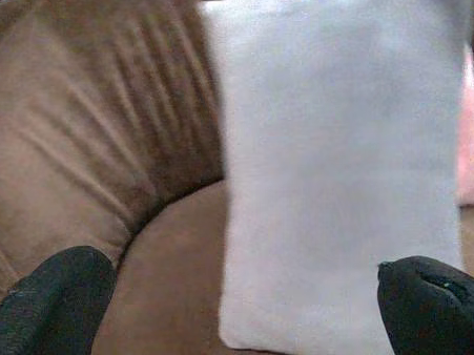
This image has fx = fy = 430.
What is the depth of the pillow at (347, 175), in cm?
42.4
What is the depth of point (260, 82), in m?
0.431
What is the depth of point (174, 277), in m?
0.619
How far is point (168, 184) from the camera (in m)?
0.717
